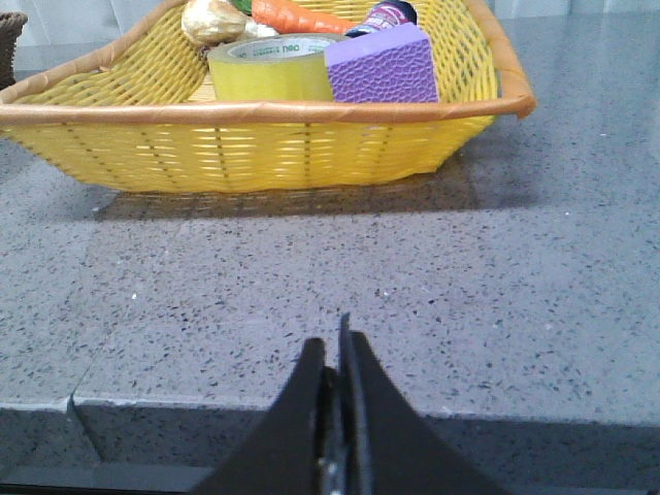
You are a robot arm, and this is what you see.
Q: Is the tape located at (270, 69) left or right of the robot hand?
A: left
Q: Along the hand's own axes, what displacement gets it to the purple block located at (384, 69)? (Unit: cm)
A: right: 2.8 cm, up: 5.8 cm, forward: 20.4 cm
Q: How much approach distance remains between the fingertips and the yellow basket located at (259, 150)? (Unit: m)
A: about 0.177 m
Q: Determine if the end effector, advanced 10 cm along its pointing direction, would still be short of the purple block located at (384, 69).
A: yes
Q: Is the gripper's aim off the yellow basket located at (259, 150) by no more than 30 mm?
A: no
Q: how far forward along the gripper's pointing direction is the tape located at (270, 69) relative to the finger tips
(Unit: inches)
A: about 10.1 in
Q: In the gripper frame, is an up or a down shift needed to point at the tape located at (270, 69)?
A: up
